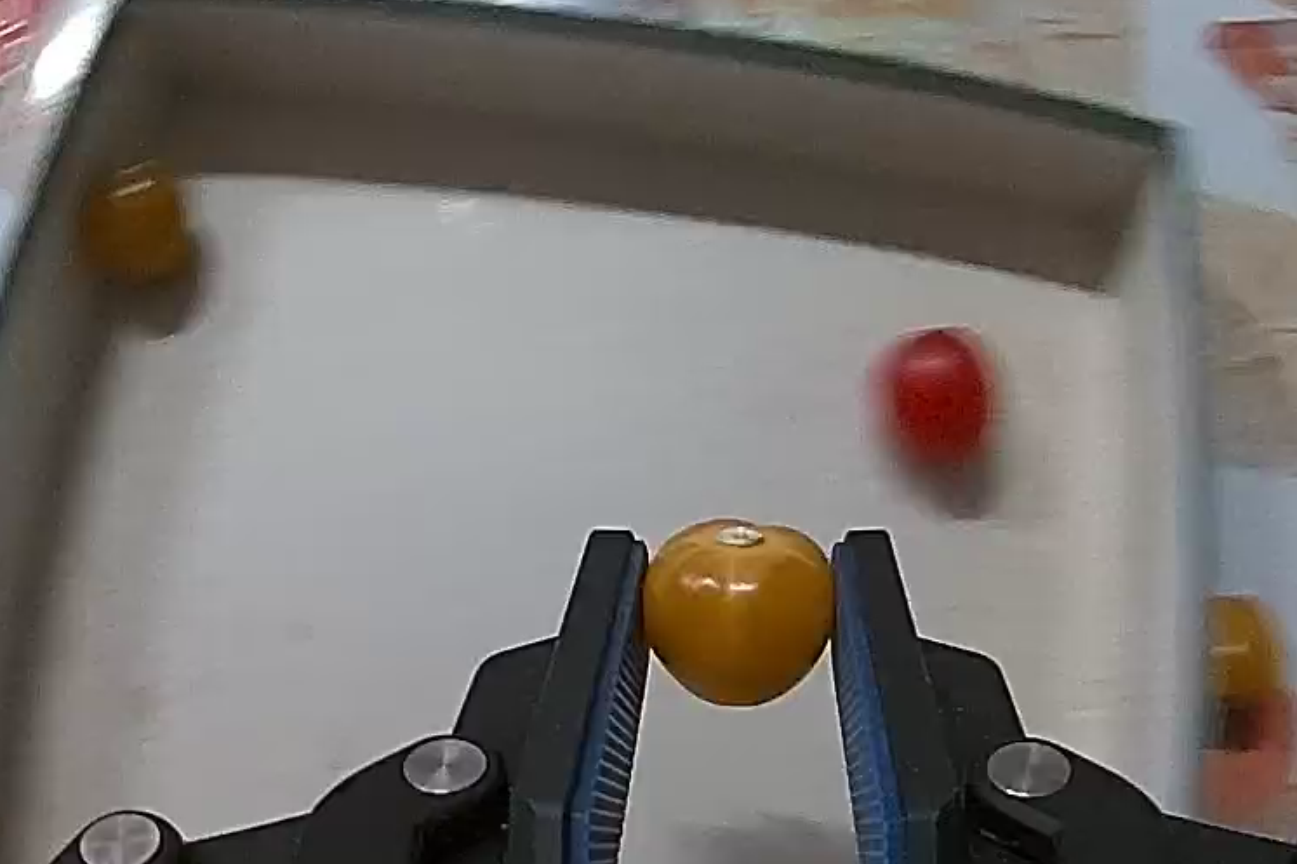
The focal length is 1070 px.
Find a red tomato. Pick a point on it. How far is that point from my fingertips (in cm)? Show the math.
Where the fingertips would meet: at (739, 566), depth: about 13.1 cm
Red tomato: at (937, 374), depth: about 18.2 cm
Forward = object depth - fingertip depth = 18.2 - 13.1 = 5.1 cm
Right of the fingertips: about 3.4 cm
Down from the fingertips: about -2.0 cm
Distance = sqrt(forward^2 + right^2 + down^2) = sqrt(5.1^2 + 3.4^2 + (-2.0)^2) = 6.4 cm
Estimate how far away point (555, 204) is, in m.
0.207
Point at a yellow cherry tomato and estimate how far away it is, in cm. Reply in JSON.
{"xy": [734, 593], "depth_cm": 11.1}
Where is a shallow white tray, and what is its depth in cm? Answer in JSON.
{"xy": [522, 287], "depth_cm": 19.9}
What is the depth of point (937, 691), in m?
0.092
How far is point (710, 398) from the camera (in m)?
0.195
